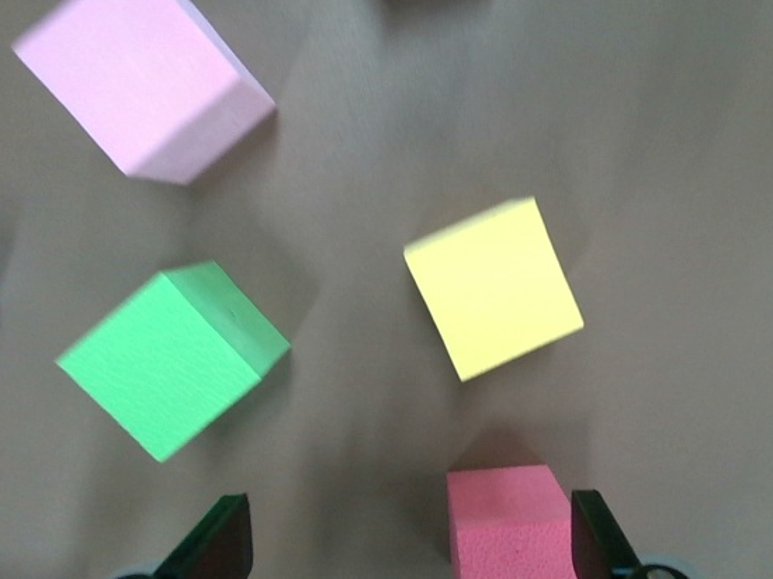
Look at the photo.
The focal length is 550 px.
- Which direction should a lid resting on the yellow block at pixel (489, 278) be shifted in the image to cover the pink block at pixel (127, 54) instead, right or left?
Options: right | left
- left
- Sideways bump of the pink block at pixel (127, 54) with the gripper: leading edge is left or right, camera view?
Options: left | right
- left
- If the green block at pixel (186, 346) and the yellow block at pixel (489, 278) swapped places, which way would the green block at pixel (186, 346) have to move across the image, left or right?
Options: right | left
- right
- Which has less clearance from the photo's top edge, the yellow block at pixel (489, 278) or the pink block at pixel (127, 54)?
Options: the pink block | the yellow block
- the pink block
